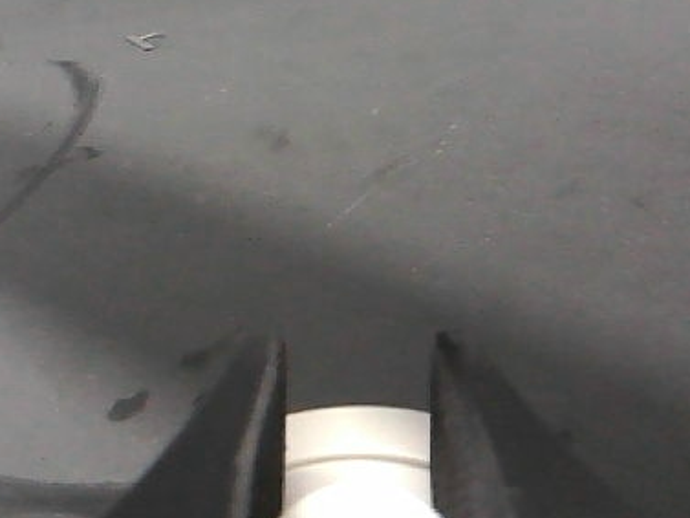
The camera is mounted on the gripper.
Prompt: Let me know the depth of the spot at column 676, row 240. (Unit: metres)
Response: 0.305 metres

Prompt: Let me know the depth of the spot at column 297, row 233. (Unit: metres)
Response: 0.322 metres

Prompt: Let me know the depth of the spot at column 279, row 323. (Unit: metres)
Response: 0.285 metres

Prompt: Let me know the depth of the spot at column 75, row 4. (Unit: metres)
Response: 0.506 metres

Prompt: Let me know the depth of the spot at column 315, row 482. (Unit: metres)
Response: 0.131 metres

Prompt: Let me know the depth of the spot at column 189, row 454. (Unit: metres)
Response: 0.089 metres

Prompt: How much distance lies between the spot at column 383, row 134 and the spot at column 676, row 240, point to point? (Unit: metres)
Response: 0.125 metres

